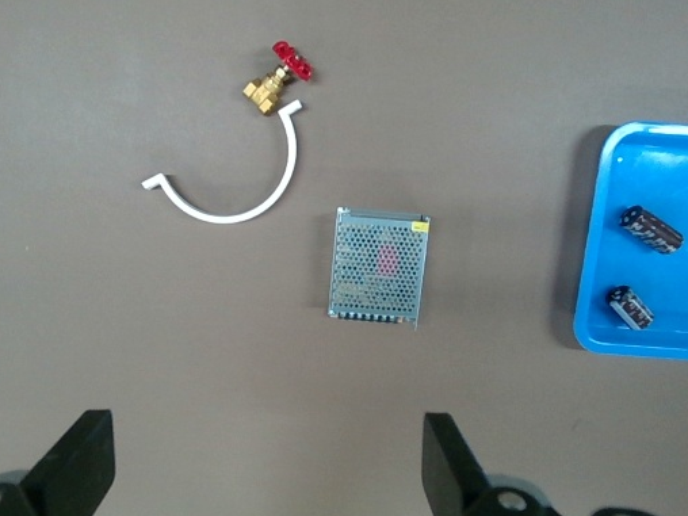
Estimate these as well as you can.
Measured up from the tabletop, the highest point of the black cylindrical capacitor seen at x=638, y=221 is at 32 millimeters.
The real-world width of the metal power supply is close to 104 millimeters.
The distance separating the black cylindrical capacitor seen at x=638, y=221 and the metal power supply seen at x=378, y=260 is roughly 293 millimeters.
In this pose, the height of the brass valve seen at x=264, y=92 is 38 millimeters.
